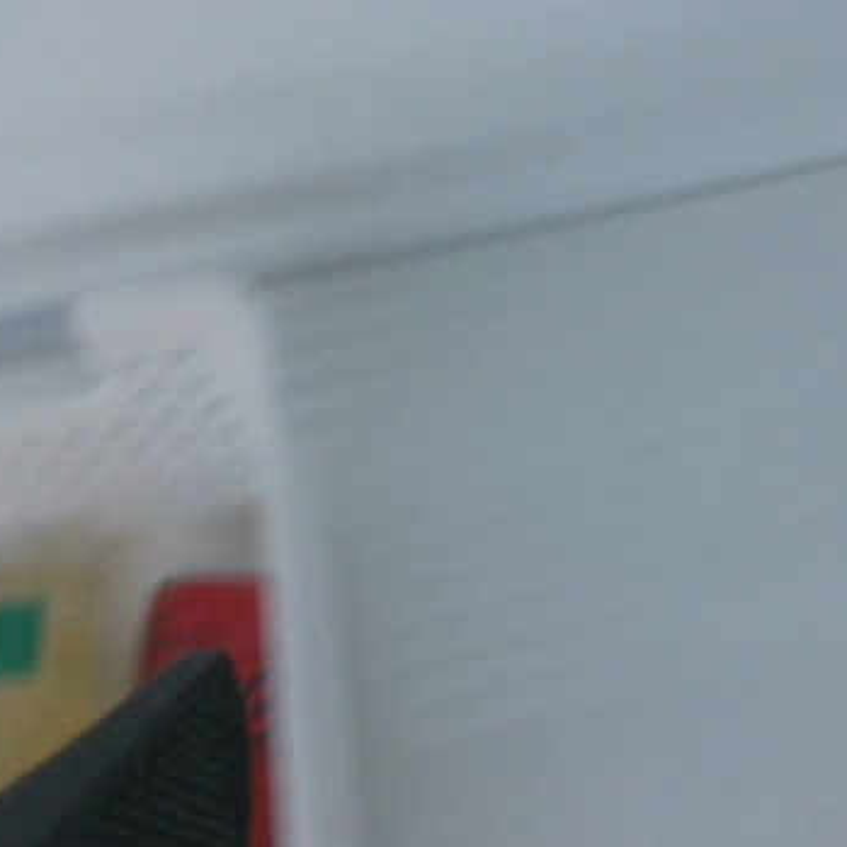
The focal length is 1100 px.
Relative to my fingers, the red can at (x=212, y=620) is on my left.
